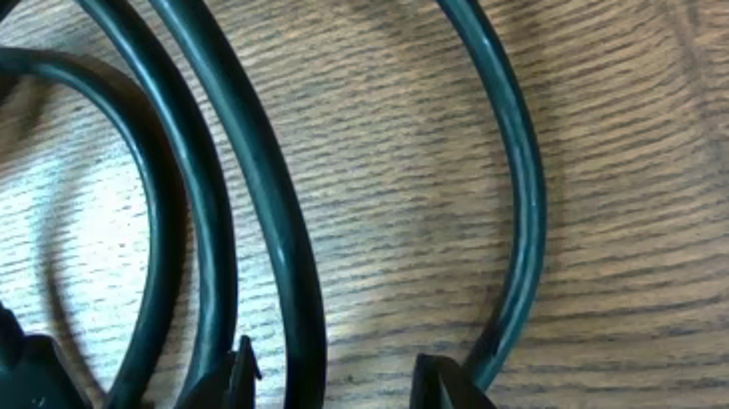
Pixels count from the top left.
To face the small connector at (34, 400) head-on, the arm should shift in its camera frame down.
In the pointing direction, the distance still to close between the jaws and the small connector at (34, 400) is 20 millimeters.
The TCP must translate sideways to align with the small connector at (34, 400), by 59 millimeters left.
